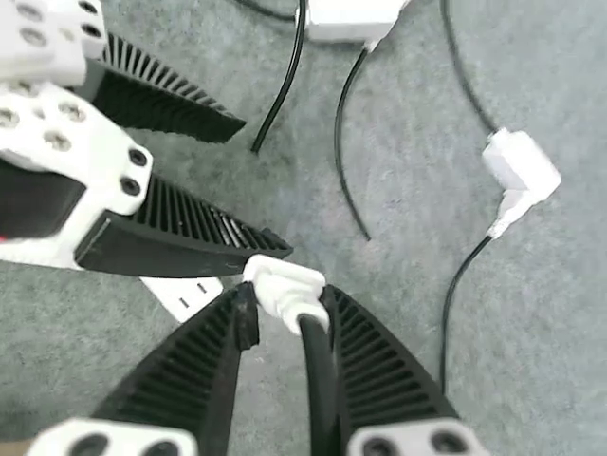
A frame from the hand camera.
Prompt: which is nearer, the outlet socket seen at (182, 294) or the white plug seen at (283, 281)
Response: the white plug

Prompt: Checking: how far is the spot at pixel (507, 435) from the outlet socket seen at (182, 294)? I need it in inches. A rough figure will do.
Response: ~11 inches

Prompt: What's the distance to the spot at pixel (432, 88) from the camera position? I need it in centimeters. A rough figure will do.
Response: ~30 centimeters

